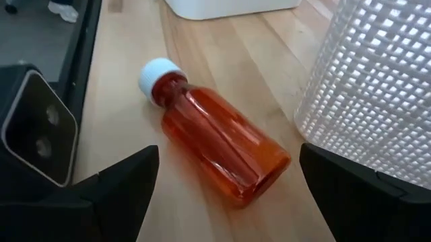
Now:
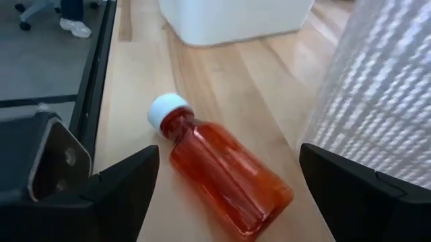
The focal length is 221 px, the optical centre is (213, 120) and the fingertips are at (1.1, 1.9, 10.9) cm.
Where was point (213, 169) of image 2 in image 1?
[207, 132]
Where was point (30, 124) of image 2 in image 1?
[6, 77]
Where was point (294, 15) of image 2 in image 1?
out of view
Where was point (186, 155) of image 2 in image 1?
[178, 120]
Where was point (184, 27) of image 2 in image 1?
[177, 1]
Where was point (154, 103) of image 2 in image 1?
[145, 68]
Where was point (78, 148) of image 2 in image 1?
[62, 109]
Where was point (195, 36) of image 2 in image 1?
[188, 10]
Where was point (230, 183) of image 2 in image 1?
[226, 147]
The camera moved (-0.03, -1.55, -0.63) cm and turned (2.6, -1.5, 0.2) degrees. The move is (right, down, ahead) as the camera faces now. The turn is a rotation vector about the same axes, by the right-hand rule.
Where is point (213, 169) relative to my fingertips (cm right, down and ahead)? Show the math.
Match in image 1: (207, 132)
Lens distortion: small
Corrected for the turn = (207, 132) rotated by (-2.6, 1.5, -0.2) degrees = (213, 142)
Disparity in y = 142 - 169 = -27 px
Pixels from centre = 142 - 120 = 22 px
Depth = (focal length · move down - pixels from centre · move ahead) / disparity = (221 · (-1.55) - 22 · (-0.63)) / (-27) = (-342.55 - (-13.86)) / (-27) = -328.69 / (-27) = 12.2 cm
Right of the camera = (x - centre x) · depth / focal length = (213 - 213) · 12.2 / 221 = 0.0 cm
Down from the camera = (y - centre y) · depth / focal length = (169 - 120) · 12.2 / 221 = 2.7 cm
Offset = (right, down, depth) - fingertips = (0.0, 2.7, 12.2) - (1.1, 1.9, 10.9) = (-1.1, 0.8, 1.3) cm
Is that point where the fingertips would close? maybe
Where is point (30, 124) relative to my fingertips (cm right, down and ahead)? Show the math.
Match in image 1: (6, 77)
Lens distortion: small
Corrected for the turn = (6, 77) rotated by (-2.6, 1.5, -0.2) degrees = (18, 89)
Disparity in y = 89 - 124 = -35 px
Pixels from centre = 89 - 120 = -31 px
Depth = (focal length · move down - pixels from centre · move ahead) / disparity = (221 · (-1.55) - (-31) · (-0.63)) / (-35) = (-342.55 - 19.53) / (-35) = -362.08 / (-35) = 10.3 cm
Right of the camera ≈ -8.7 cm
Down from the camera ≈ 0.2 cm
Offset = (right, down, depth) - fingertips = (-8.7, 0.2, 10.3) - (1.1, 1.9, 10.9) = (-9.8, -1.7, -0.6) cm
Is that point where the fingertips would close? no
